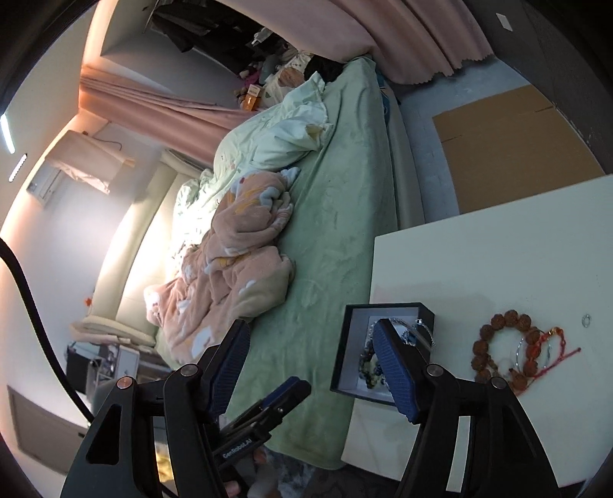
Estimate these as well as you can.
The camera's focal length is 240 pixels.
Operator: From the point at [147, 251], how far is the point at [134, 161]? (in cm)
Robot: 98
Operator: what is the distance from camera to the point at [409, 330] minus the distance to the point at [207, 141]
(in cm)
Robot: -159
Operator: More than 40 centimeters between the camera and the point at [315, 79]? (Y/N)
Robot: Y
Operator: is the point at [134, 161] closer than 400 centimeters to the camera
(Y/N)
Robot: Y
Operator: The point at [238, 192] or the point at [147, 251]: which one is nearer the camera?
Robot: point at [238, 192]
